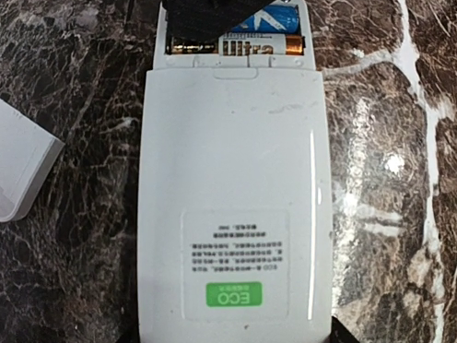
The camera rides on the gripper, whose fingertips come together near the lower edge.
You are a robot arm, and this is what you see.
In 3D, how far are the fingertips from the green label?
2.4 cm away.
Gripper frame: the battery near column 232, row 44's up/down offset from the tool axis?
8.4 cm up.
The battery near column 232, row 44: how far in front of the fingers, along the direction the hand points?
Around 3.8 cm to go.
